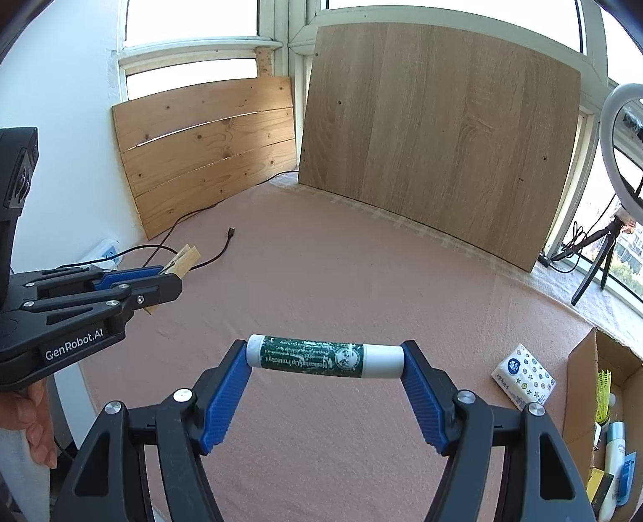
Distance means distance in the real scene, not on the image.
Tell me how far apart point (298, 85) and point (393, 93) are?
0.971 feet

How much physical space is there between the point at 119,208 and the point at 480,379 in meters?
0.607

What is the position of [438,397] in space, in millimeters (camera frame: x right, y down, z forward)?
(38, 44, 69)

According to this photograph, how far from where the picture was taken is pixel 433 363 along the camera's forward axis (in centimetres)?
24.5

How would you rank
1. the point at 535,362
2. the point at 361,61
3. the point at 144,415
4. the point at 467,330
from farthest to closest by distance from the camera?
the point at 361,61, the point at 467,330, the point at 535,362, the point at 144,415

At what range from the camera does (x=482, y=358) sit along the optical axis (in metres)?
0.243

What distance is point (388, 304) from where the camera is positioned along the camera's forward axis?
31.3 centimetres

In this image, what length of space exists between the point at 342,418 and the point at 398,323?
13.2cm

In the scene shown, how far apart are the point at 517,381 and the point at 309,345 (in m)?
0.241

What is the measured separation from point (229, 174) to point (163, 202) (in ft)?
0.551

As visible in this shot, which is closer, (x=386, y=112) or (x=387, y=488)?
(x=387, y=488)

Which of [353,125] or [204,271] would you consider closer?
[204,271]

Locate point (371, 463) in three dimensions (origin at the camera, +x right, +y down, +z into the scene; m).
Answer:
(0.043, 0.170, 0.167)

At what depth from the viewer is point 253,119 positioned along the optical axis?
529 mm

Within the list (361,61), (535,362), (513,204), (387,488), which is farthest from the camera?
(361,61)

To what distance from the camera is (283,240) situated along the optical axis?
42.1cm

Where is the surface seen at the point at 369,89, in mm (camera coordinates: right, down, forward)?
(94, -345, 430)

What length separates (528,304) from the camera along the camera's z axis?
0.305 metres

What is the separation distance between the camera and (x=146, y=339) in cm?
25.9

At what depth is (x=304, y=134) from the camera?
556 millimetres

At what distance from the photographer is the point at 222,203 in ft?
1.753

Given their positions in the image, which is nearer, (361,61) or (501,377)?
(501,377)

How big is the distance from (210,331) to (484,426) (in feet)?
0.947
